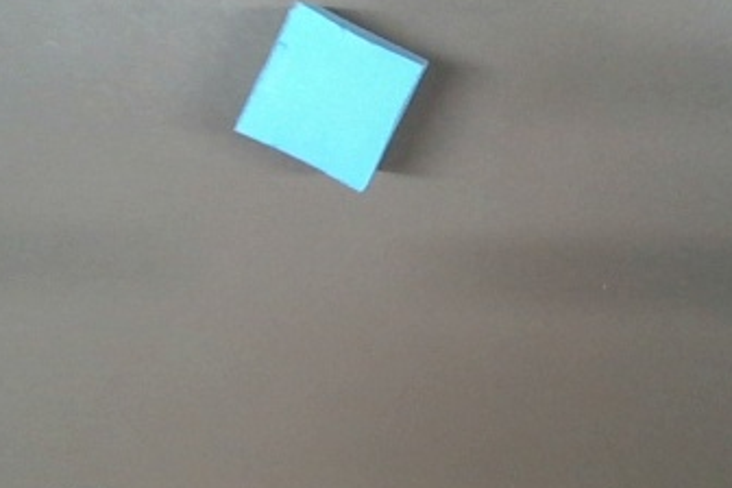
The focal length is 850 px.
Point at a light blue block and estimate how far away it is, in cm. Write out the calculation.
Location: (334, 88)
Opposite edges: (266, 63), (396, 126)
Apparent size = sqrt((396 - 266)^2 + (126 - 63)^2) = 144 px
Actual size: about 5.9 cm
Depth = focal length * actual size / apparent size = 850 * 5.9 / 144 = 34.8 cm
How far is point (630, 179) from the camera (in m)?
0.414
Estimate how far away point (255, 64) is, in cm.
40.7
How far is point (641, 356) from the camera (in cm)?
43.3
